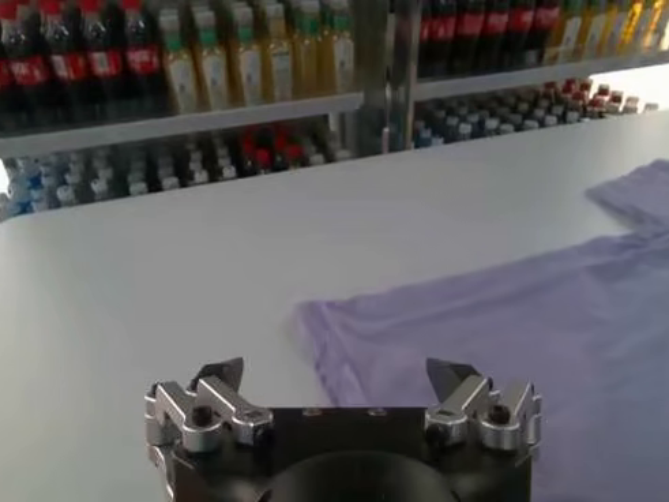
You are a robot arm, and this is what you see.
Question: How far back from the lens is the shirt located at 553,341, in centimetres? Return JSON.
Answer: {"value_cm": 32.2}

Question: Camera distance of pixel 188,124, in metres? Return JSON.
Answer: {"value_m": 0.962}

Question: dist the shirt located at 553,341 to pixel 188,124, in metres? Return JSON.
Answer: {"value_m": 0.863}

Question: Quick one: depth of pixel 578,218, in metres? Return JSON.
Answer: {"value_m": 0.460}

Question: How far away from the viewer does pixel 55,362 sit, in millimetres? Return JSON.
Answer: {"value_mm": 303}

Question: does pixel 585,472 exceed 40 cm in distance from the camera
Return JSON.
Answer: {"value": false}

